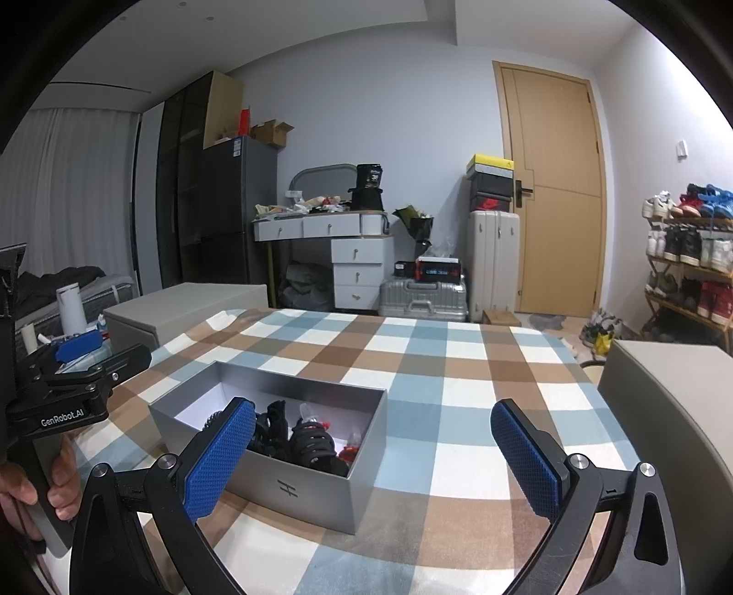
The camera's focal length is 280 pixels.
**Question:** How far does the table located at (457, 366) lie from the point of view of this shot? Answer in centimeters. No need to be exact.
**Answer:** 38 centimeters.

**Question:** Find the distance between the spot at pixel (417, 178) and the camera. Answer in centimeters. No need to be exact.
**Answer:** 191 centimeters.

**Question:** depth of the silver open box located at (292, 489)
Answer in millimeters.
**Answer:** 143 millimeters.

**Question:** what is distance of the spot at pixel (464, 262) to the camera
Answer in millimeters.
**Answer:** 1846 millimeters.

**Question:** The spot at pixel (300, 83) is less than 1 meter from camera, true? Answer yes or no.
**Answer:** No.

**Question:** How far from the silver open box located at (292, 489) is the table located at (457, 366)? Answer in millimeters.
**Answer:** 289 millimeters.

